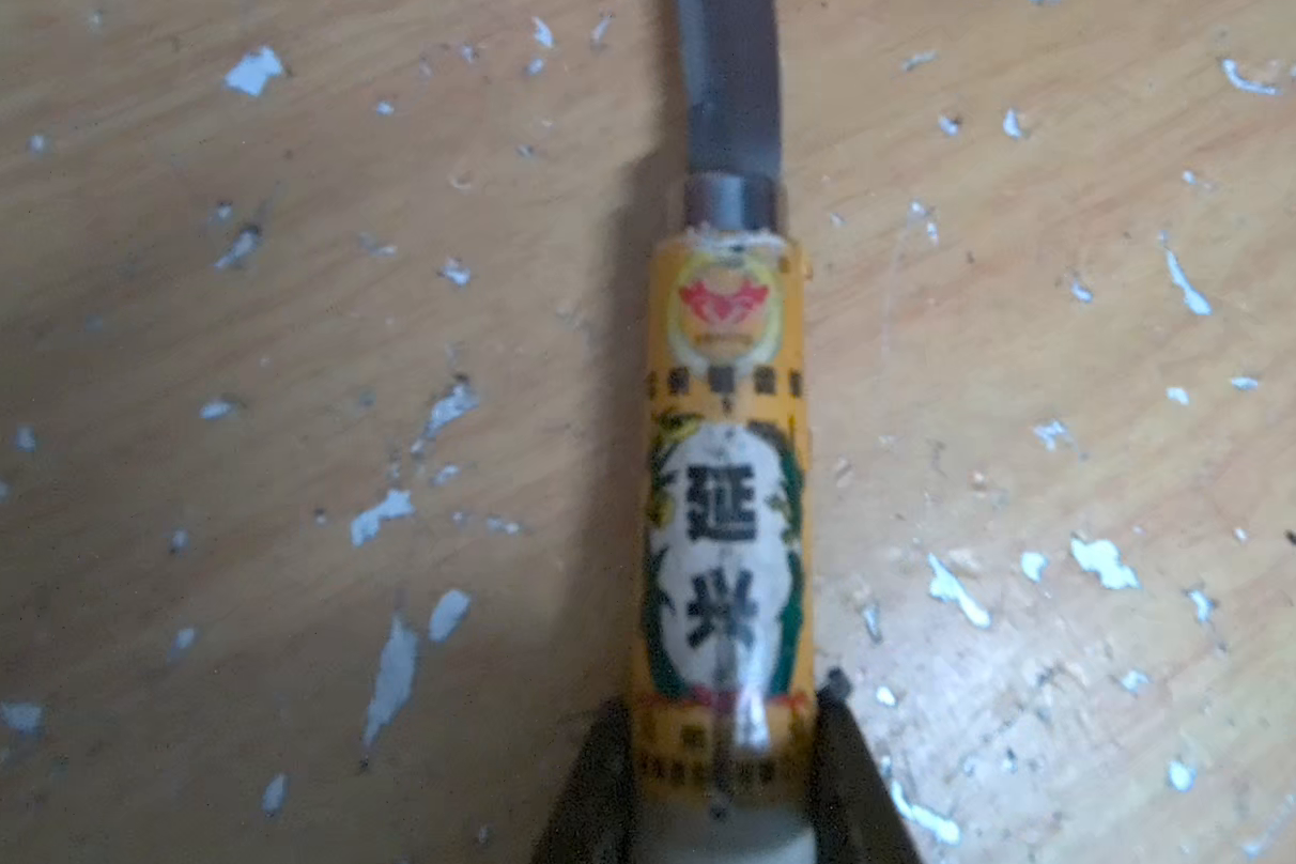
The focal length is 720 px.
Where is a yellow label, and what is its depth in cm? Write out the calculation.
Pixel: (723, 642)
Edge pixels: (644, 518), (808, 518)
Size in pixels = 808 − 644 = 164 px
Physical size ≈ 2.0 cm
Distance from the camera = focal length × physical size / size in pixels = 720 × 2.0 / 164 = 8.8 cm
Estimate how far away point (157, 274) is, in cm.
9.7
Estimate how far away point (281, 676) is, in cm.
9.3
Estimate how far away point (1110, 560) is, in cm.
11.2
